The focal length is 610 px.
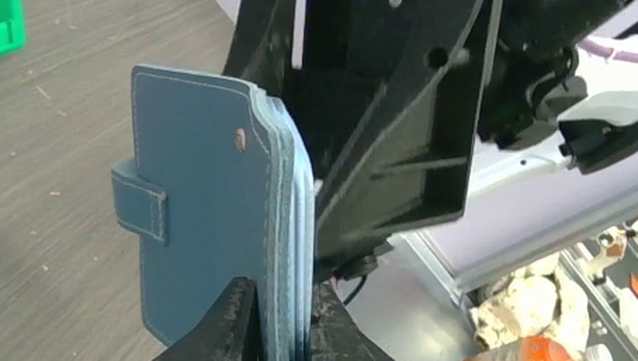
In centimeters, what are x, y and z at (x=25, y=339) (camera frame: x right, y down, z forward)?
(-23.2, 12.5, 46.0)

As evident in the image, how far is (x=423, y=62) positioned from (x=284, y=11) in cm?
7.0

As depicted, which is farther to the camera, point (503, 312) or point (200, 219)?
point (503, 312)

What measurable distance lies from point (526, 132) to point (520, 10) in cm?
8.9

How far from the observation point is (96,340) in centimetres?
50.3

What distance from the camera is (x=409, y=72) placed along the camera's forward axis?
0.706 ft

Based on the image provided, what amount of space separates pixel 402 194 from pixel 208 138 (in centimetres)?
9.3

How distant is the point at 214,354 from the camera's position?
9.1cm

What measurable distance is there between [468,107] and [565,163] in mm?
397

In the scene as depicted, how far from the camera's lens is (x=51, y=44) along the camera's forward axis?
2.072 ft

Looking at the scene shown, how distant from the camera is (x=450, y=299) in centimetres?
96.1

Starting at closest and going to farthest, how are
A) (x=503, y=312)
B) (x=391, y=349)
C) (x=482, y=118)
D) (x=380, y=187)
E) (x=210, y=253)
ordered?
(x=210, y=253) < (x=380, y=187) < (x=482, y=118) < (x=391, y=349) < (x=503, y=312)

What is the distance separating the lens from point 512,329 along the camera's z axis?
94.6 cm

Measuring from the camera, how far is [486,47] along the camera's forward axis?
0.740 feet

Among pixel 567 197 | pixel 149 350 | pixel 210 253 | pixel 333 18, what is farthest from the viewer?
pixel 567 197

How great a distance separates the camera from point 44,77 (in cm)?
60.3

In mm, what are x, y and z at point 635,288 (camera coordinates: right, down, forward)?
(780, 268, 1520)

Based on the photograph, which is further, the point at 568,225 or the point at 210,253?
the point at 568,225

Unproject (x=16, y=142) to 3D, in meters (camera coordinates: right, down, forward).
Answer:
(-0.277, -0.035, 0.541)

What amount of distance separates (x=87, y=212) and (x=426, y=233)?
22.65 inches

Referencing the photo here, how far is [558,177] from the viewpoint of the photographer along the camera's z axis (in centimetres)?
87.6

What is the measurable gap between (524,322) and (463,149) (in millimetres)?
786
